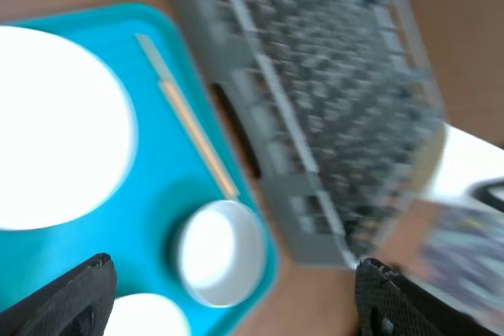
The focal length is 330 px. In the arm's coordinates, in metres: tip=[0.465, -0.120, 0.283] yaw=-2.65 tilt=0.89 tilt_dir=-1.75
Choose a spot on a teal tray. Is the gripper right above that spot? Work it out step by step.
Teal tray: pixel (6, 263)
Where the gripper would land: (54, 232)
Gap right in the image ≈ -0.037 m
Gap up in the image ≈ -0.027 m
Image right, in the arm's axes = (cos(yaw), sin(yaw)) = (cos(-2.65), sin(-2.65)) = (-0.882, -0.472)
Image up, in the arm's axes = (-sin(yaw), cos(yaw)) = (0.472, -0.882)
Move = gap right × image right + gap up × image up = -0.037 × (-0.882, -0.472) + (-0.027) × (0.472, -0.882) = (0.020, 0.041) m
Goal = tip + move = (0.465, -0.120) + (0.020, 0.041) = (0.485, -0.079) m
Distance to move = √(0.020² + 0.041²) = 0.046 m
Lined up (within 0.02 m)? 0.046 ≥ 0.02, so no
